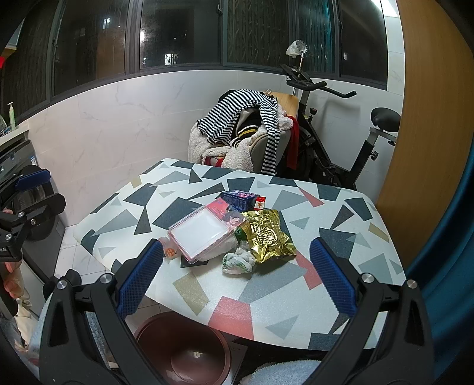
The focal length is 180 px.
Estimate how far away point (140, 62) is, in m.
0.97
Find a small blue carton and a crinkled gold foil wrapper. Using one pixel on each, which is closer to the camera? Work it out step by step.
Small blue carton: at (238, 199), depth: about 47.8 cm
Crinkled gold foil wrapper: at (268, 234), depth: about 38.0 cm
Depths: 38.0 < 47.8
Answer: crinkled gold foil wrapper
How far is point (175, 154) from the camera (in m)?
1.31
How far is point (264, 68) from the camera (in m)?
1.37
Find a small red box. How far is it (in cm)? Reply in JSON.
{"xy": [260, 203], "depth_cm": 47.3}
